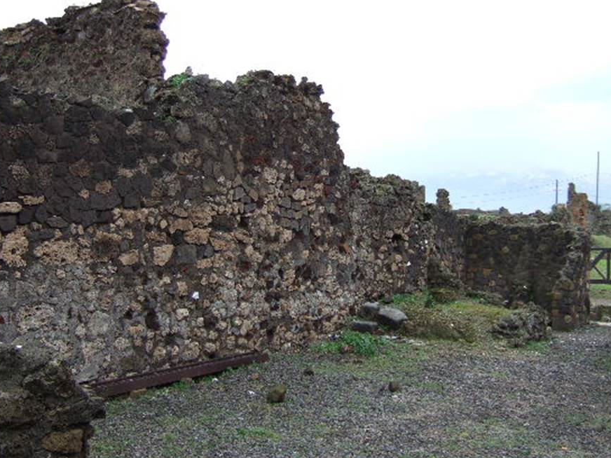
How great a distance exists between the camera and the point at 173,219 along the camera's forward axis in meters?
8.25

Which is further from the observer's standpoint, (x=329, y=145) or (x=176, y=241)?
(x=329, y=145)

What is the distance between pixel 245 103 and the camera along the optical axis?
937cm

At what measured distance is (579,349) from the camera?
12.3m

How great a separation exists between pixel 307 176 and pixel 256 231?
57.9 inches

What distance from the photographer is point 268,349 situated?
982 cm

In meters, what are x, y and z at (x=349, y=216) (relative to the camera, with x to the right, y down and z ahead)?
(0.72, -0.21, 12.04)

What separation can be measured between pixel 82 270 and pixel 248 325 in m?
2.76

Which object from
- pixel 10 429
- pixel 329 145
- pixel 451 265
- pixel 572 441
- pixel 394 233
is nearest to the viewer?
pixel 10 429

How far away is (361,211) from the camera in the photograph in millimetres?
12851

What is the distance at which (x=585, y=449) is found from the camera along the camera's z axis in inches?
249

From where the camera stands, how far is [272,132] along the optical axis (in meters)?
9.93

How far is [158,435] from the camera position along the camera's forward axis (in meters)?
6.23

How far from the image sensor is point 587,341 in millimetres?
13519

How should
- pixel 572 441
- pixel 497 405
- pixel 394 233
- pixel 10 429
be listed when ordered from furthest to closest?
1. pixel 394 233
2. pixel 497 405
3. pixel 572 441
4. pixel 10 429

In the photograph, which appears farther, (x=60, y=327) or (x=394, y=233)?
(x=394, y=233)

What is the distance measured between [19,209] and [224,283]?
9.78ft

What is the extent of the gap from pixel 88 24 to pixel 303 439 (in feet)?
21.7

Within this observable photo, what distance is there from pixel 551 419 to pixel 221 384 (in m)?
3.52

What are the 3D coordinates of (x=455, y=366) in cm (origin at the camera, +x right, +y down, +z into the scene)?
(199, 182, 967)

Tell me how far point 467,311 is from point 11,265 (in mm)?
8931

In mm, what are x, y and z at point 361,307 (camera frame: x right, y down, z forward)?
(944, 1307, 12223)
